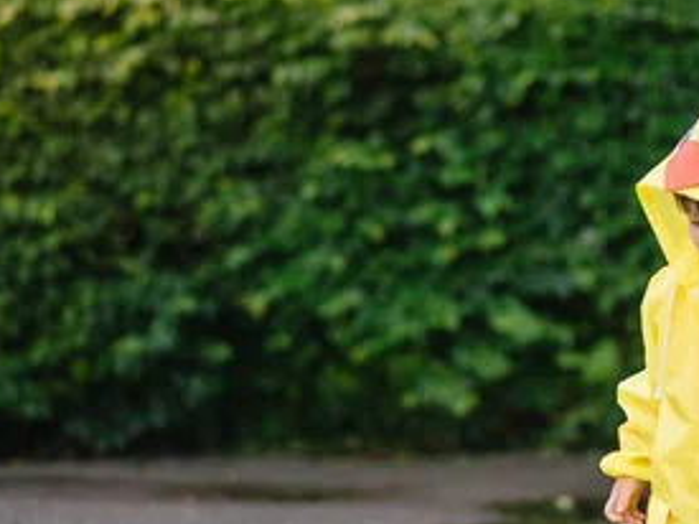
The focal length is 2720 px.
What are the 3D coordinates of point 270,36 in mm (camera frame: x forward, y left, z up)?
(14061, 405, 1157)

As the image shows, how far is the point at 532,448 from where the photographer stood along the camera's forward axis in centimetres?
1454

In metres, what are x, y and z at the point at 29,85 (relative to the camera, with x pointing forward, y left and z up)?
(14.14, 1.65, 0.91)

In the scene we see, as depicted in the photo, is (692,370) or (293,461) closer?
(692,370)

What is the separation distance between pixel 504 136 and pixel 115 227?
2.10m

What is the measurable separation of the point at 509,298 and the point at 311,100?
1.46 meters

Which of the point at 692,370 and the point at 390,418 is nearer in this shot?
the point at 692,370

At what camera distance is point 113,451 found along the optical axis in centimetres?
1470

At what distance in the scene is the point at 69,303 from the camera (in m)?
14.3

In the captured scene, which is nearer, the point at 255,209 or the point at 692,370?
the point at 692,370

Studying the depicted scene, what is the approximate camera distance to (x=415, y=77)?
14.2 meters

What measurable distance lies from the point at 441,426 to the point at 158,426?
59.5 inches

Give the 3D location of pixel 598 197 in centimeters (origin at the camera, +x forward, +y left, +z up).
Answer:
(1403, -129, 34)

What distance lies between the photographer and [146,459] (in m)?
14.5

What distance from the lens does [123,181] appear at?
14201 mm

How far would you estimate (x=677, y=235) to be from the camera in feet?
20.7

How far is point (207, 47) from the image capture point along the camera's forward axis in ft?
46.2

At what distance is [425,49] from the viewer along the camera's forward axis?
14114 mm

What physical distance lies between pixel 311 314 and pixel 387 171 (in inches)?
33.8

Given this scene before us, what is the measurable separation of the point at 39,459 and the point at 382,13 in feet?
9.99

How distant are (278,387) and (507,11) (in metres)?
2.39
